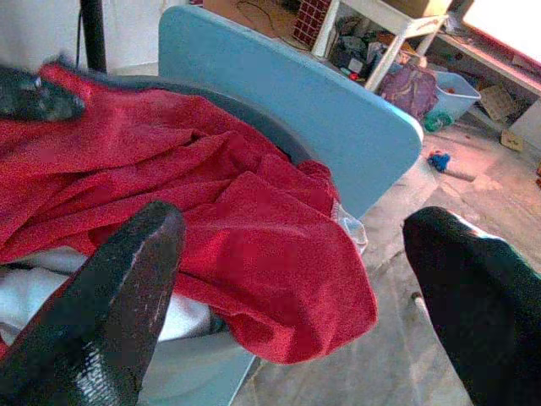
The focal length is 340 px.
Prompt: How far off is pixel [432, 288] from whoever took this picture (cm)? Roughly is fine. Digits only.
Response: 9

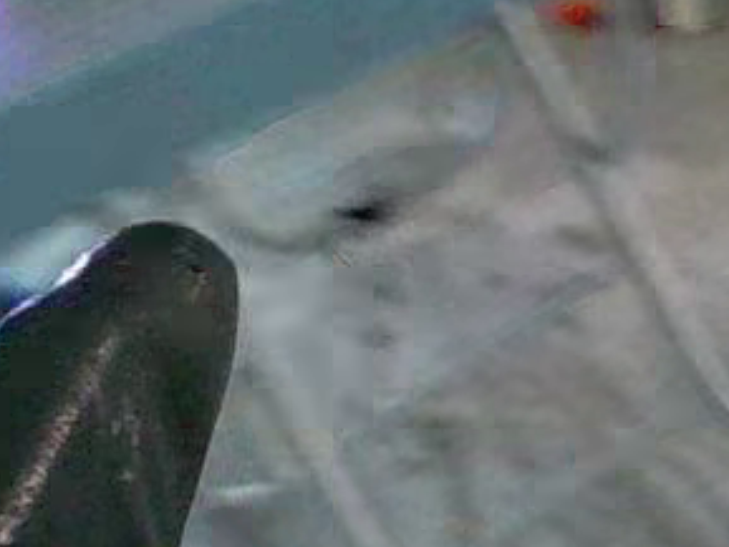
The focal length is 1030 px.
Prompt: How far off is pixel [677, 505] from whoever took this picture (cm)? Roughly is fine. Digits only.
Response: 92

